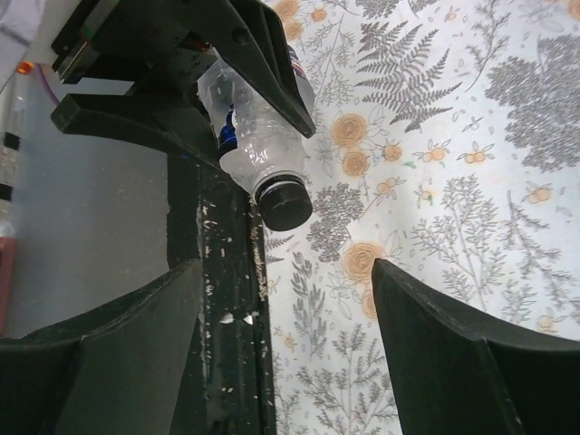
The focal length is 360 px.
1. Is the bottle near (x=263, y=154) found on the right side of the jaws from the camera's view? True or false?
false
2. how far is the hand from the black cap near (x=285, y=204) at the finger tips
5.3 centimeters
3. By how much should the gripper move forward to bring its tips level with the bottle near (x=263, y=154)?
8.2 centimeters
